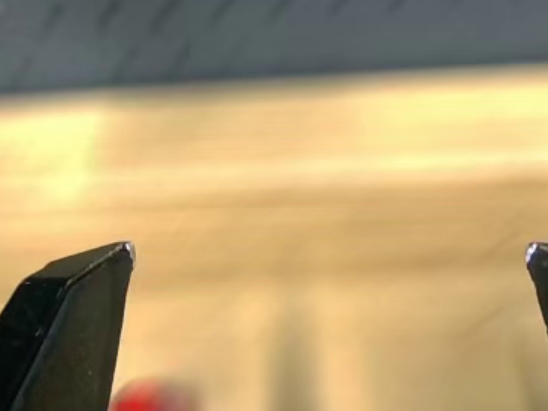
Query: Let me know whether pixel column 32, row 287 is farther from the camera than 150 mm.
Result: nope
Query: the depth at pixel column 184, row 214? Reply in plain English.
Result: It's 246 mm away.
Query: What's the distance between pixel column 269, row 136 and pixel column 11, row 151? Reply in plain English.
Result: That's roughly 125 mm.
